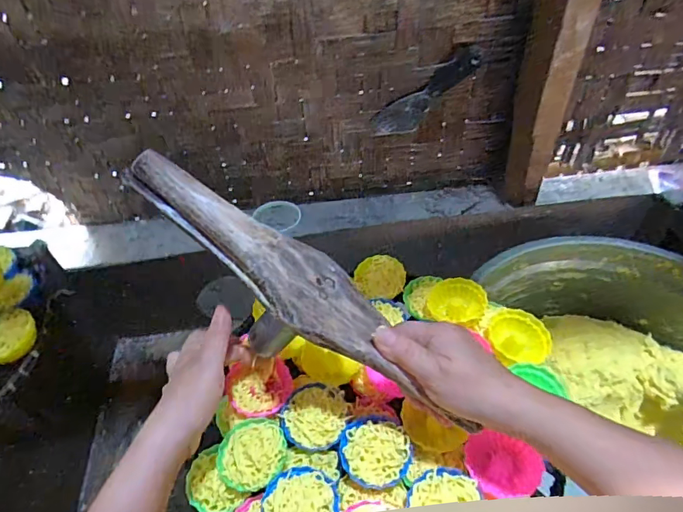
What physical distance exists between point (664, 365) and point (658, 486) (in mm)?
432

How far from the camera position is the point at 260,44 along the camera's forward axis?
63.4cm

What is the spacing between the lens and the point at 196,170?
0.780 metres

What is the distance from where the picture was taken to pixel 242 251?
327 millimetres

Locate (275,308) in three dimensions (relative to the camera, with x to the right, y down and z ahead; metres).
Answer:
(-0.047, 0.037, 0.328)

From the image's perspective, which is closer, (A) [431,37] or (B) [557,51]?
(B) [557,51]

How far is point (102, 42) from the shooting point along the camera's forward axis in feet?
2.024

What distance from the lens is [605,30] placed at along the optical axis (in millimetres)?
676

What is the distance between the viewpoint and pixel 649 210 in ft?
2.360

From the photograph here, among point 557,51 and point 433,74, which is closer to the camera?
point 557,51

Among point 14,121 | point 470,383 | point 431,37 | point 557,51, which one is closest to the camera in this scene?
point 470,383

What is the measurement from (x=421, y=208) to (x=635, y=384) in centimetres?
41.7

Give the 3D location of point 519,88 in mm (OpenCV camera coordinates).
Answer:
(270, -254, 702)

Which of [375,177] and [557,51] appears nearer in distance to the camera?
[557,51]

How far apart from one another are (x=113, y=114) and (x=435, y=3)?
1.625 feet

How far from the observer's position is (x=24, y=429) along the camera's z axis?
50.4 cm

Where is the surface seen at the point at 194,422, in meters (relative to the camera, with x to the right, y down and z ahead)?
(-0.106, 0.120, 0.335)

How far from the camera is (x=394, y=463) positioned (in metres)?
0.387

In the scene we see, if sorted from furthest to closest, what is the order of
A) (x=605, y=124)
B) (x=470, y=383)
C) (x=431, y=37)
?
(x=605, y=124)
(x=431, y=37)
(x=470, y=383)

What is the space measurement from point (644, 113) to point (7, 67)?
1004 millimetres

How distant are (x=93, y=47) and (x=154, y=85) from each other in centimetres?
8.5

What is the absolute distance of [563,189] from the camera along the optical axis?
2.783ft

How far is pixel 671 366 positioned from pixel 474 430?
43.7 centimetres
